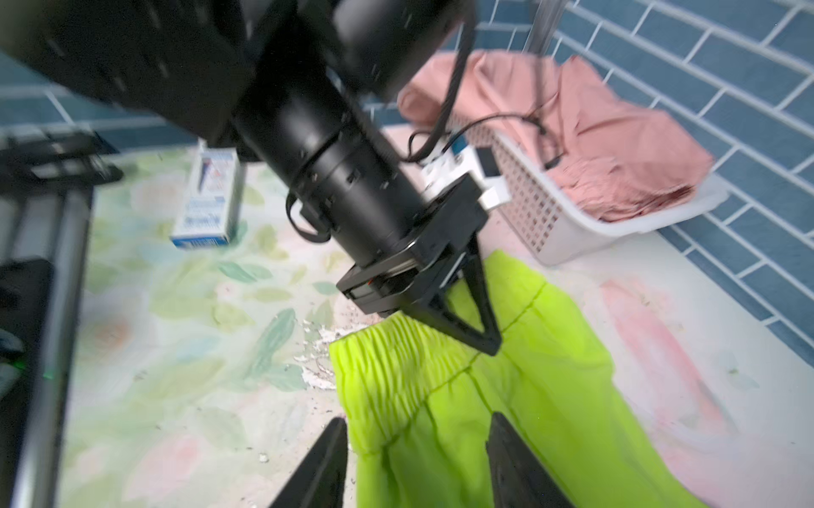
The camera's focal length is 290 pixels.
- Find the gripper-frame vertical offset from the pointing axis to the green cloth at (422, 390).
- Move 44 mm down.
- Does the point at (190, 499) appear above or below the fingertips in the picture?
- The point at (190, 499) appears below the fingertips in the picture.
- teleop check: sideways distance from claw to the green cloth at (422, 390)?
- It comes to 7 mm right.
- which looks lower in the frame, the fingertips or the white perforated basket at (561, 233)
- In the frame, the fingertips appear lower than the white perforated basket at (561, 233).
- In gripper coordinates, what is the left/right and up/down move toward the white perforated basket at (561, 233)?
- Move 169 mm right and 29 mm down.
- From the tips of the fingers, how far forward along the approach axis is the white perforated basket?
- Approximately 238 mm.
